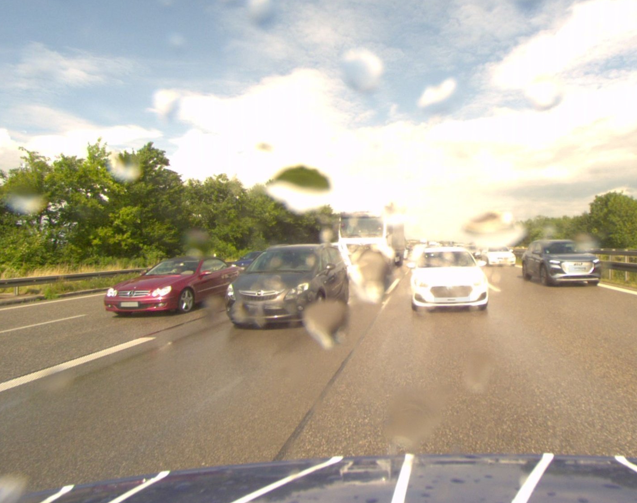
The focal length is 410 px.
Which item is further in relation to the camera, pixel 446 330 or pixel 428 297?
pixel 428 297

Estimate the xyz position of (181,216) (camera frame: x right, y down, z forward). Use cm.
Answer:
(-911, -250, 3217)

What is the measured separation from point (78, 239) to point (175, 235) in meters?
6.32

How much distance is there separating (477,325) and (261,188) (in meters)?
46.7

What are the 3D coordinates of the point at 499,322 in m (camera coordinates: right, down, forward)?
(3.75, 1.47, 7.80)

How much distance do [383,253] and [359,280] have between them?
192 cm

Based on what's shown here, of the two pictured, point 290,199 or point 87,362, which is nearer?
point 87,362

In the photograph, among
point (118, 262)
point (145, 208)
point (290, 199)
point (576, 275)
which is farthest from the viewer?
point (290, 199)

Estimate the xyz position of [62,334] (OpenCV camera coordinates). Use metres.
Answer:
(-5.08, 1.72, 10.01)

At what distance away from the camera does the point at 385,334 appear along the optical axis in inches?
296

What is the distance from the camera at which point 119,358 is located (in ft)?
24.3

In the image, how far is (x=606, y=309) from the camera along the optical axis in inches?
328

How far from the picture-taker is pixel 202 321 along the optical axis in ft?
34.4

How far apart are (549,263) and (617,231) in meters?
65.5

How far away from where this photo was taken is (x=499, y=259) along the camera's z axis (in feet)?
80.5

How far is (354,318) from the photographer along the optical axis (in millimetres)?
9511

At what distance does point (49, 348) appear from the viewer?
8.62 metres

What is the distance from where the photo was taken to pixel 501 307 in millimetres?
9630

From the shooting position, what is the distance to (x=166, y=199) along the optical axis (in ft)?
98.3

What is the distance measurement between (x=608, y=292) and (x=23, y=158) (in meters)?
30.3

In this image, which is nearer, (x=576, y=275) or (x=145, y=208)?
(x=576, y=275)

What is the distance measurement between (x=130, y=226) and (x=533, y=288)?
24.3m

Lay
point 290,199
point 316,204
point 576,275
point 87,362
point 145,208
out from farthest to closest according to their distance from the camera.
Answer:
point 316,204 → point 290,199 → point 145,208 → point 576,275 → point 87,362
